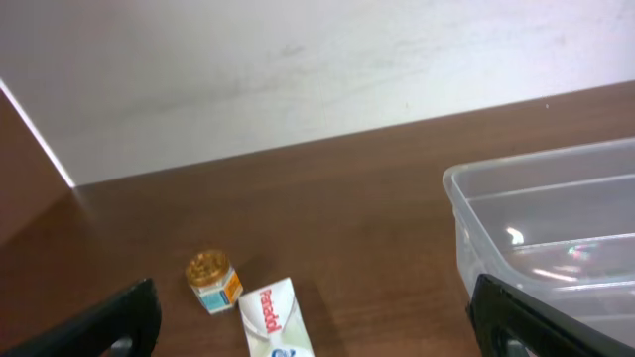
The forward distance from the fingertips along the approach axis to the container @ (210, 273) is 15 centimeters.
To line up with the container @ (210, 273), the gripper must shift left.
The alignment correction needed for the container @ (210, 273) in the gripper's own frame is 10 centimeters left and 13 centimeters down.
